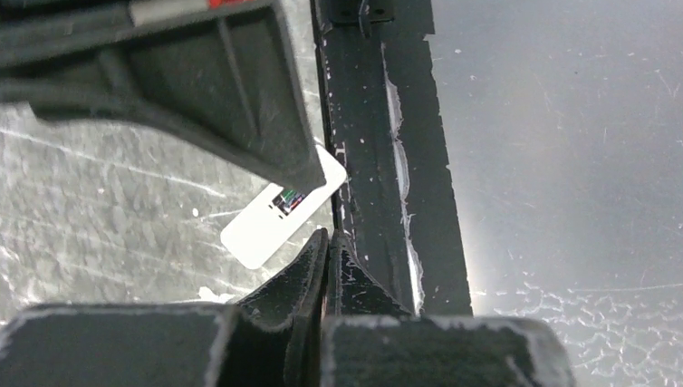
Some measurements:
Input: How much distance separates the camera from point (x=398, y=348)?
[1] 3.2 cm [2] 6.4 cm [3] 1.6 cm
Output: [1]
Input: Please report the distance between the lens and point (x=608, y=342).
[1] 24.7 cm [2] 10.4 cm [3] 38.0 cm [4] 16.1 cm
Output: [3]
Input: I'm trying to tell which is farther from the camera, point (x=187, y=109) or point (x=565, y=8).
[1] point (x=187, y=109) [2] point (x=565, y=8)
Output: [2]
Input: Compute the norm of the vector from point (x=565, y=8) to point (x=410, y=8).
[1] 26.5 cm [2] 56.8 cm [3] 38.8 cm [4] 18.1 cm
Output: [4]
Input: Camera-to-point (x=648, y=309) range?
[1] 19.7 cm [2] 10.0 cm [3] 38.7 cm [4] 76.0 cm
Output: [3]
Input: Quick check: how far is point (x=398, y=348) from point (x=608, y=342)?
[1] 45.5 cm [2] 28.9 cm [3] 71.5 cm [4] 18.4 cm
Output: [1]
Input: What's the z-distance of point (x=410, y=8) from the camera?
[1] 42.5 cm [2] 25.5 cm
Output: [1]
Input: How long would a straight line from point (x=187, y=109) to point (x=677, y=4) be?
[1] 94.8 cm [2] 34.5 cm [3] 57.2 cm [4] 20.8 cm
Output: [3]
